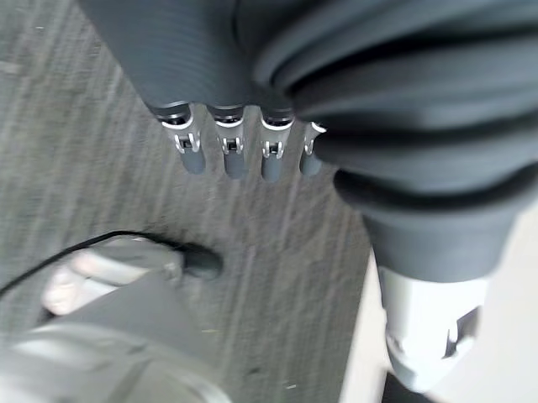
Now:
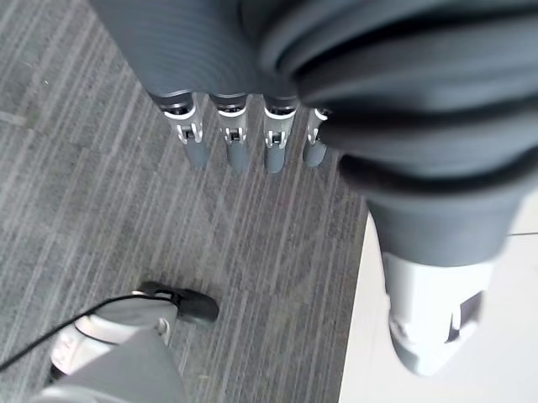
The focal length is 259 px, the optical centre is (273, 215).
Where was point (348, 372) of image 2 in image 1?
[363, 332]
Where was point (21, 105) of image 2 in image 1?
[14, 52]
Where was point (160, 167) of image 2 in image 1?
hidden
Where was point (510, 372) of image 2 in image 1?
out of view
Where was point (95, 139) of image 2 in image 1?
[89, 85]
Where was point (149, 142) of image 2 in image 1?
hidden
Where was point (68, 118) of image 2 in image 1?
[60, 64]
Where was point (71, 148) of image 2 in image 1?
[64, 95]
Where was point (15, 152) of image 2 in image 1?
[10, 101]
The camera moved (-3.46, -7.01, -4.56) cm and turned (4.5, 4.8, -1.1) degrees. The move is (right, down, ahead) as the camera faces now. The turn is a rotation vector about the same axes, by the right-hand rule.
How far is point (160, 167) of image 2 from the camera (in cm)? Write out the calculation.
Same point in image 1: hidden, so can't triangulate
Depth ≈ 62.6 cm
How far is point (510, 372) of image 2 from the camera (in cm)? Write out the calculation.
Same point in image 1: out of view, so can't triangulate
Depth ≈ 39.2 cm
